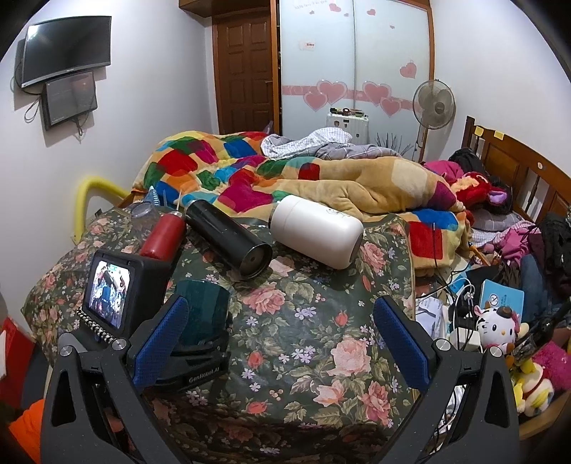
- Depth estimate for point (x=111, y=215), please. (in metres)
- 0.675 metres, roughly.
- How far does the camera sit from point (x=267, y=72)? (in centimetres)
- About 212.7 centimetres from the camera.
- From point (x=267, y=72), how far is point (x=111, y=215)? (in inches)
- Just about 95.8 inches.
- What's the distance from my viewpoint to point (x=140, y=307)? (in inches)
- Roughly 4.6 inches from the viewpoint.
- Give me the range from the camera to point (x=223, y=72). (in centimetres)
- 218.2 centimetres or so.
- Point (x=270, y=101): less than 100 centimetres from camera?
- Nope
